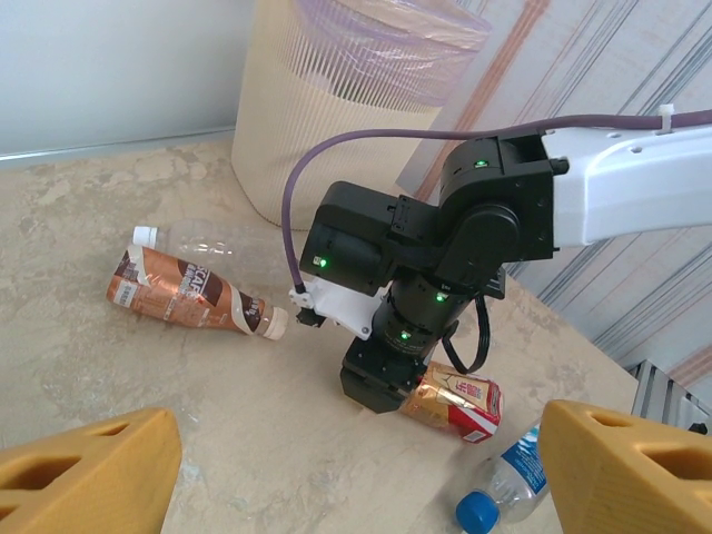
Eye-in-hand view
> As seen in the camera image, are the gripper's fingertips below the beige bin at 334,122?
yes
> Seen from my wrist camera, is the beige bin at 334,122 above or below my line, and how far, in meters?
0.002 up
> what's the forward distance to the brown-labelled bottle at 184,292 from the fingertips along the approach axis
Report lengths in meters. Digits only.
0.265
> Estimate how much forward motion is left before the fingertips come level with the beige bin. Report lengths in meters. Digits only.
0.429
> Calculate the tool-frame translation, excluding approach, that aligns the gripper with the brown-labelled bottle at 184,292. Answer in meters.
0.152 left, then 0.120 down
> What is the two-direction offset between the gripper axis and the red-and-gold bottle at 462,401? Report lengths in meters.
0.104 right, then 0.228 down
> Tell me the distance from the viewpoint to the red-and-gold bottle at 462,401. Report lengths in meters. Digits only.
0.415
